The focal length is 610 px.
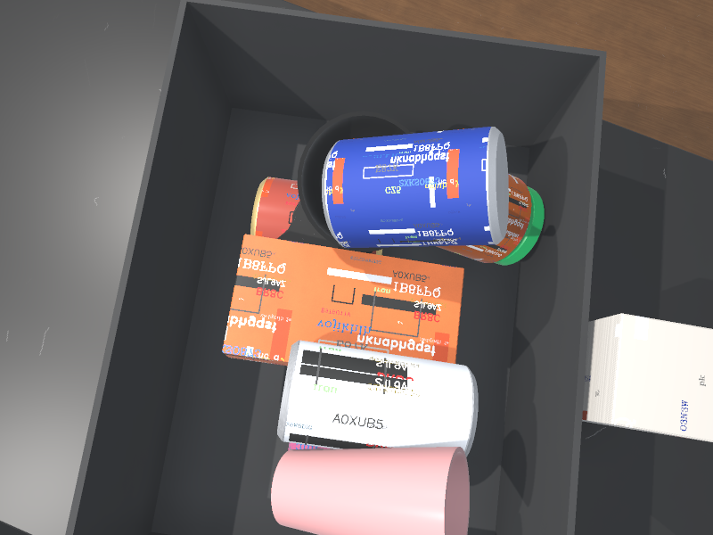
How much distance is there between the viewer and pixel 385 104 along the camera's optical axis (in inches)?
21.23

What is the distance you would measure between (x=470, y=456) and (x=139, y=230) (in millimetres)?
335

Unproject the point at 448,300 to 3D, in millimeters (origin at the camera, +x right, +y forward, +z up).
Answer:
(69, 452, -24)

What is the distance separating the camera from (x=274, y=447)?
531 millimetres

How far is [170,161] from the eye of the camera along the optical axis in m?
0.439

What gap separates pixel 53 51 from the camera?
60.3cm

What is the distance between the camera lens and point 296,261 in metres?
0.447

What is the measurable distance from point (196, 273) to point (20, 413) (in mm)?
197

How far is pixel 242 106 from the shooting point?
1.917 ft

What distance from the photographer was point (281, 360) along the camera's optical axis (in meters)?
0.429

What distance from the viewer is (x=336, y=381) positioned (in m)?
0.373

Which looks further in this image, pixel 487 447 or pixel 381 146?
pixel 487 447

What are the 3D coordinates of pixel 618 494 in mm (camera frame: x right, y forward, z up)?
(229, 530, -198)

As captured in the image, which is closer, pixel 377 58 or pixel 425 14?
pixel 377 58

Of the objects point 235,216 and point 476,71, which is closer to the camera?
point 476,71

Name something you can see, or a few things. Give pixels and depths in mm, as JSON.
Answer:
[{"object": "can", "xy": [418, 189], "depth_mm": 364}, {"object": "cup", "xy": [373, 491], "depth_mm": 348}, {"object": "box", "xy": [650, 376], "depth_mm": 352}]

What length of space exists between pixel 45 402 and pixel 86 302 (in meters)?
0.094

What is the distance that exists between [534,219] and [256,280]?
22.8cm
